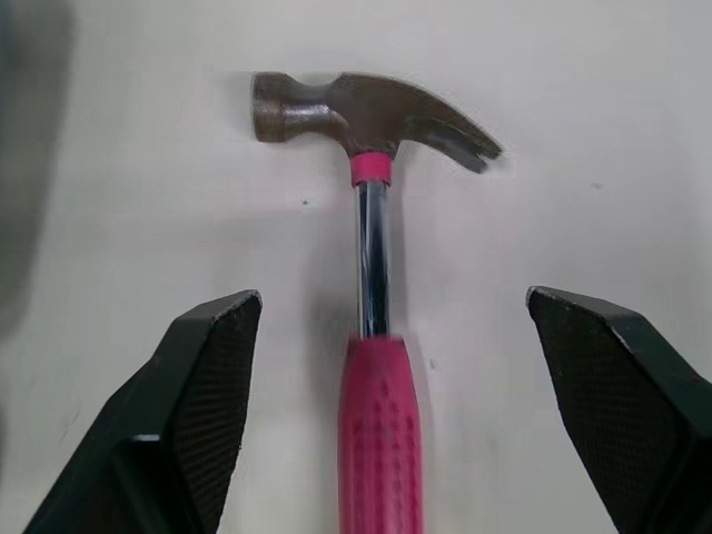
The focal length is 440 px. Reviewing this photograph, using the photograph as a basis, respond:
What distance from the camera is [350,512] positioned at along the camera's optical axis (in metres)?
0.107

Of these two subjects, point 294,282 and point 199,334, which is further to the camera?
point 294,282

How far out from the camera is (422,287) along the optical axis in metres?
0.127

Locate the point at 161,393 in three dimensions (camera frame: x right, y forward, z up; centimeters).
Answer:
(-2.8, 6.1, -1.8)

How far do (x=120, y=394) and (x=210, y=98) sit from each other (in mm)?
100

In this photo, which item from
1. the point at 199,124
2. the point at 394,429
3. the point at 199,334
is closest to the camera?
the point at 199,334

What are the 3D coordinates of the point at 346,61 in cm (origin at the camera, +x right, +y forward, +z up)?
(-0.4, 13.8, 6.6)

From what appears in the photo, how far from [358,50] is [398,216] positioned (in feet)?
0.186

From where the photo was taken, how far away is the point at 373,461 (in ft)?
0.351

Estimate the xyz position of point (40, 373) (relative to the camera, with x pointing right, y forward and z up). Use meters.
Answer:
(-0.085, 0.113, -0.028)

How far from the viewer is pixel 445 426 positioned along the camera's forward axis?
0.120m

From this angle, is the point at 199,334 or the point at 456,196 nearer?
the point at 199,334

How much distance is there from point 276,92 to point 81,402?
10.2cm

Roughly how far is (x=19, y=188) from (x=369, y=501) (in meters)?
0.127

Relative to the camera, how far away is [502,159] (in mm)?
135

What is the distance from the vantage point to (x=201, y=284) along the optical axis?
0.121 m

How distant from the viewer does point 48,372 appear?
113 millimetres

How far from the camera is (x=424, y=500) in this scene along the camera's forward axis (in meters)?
0.116

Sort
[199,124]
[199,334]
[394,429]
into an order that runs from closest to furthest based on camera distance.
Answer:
[199,334]
[394,429]
[199,124]

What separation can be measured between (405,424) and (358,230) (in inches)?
2.12

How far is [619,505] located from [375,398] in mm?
56

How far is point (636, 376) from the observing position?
65 millimetres

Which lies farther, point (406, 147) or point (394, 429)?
point (406, 147)
